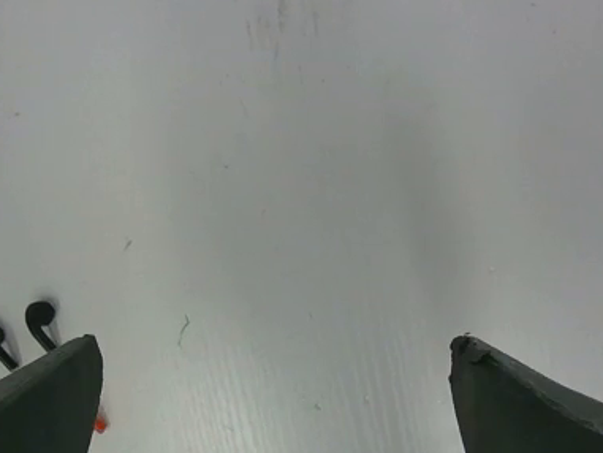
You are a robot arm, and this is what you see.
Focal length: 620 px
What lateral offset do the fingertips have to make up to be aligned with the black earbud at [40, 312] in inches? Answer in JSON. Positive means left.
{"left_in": 5.3}
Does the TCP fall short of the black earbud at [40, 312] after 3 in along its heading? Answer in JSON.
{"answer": true}
